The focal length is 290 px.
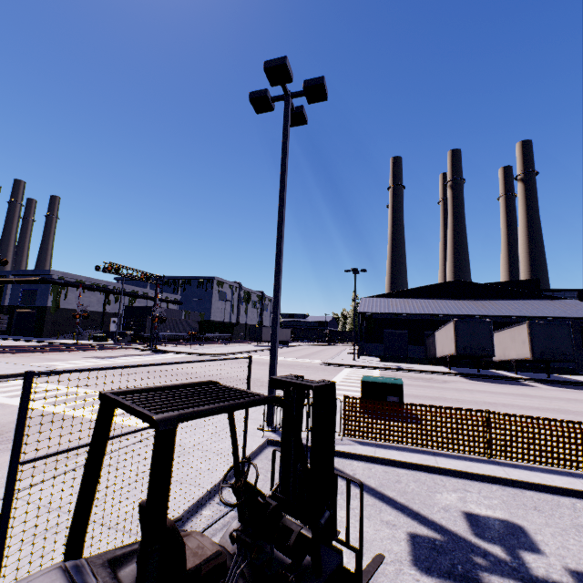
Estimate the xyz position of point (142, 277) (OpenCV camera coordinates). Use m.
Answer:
(-16.70, -1.58, 32.69)

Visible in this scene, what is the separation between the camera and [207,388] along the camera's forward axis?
242cm

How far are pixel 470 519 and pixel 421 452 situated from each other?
2211mm

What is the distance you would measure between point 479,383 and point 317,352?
89.2 feet

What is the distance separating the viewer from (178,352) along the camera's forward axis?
3206 cm

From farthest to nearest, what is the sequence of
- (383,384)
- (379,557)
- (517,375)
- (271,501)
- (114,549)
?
(517,375)
(383,384)
(379,557)
(271,501)
(114,549)

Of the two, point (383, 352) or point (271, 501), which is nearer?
point (271, 501)

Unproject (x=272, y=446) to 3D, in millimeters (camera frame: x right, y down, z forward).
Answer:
(-443, 3682, 6910)

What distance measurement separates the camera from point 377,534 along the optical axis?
4012 mm

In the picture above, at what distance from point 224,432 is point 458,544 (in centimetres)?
521

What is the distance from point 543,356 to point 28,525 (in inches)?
1091

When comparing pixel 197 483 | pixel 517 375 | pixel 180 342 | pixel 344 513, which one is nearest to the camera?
pixel 344 513

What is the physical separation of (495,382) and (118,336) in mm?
51266

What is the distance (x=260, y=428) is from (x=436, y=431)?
14.1ft

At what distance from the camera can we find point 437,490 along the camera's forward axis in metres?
5.26

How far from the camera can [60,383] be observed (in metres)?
13.4

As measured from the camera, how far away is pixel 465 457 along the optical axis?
254 inches

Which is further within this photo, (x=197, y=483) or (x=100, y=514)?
(x=197, y=483)

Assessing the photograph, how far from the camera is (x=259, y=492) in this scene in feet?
7.69

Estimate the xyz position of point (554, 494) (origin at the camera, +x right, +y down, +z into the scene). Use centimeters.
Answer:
(481, 371, 533)

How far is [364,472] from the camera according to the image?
583 centimetres

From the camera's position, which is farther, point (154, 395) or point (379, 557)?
point (379, 557)

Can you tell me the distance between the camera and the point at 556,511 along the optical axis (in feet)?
15.7
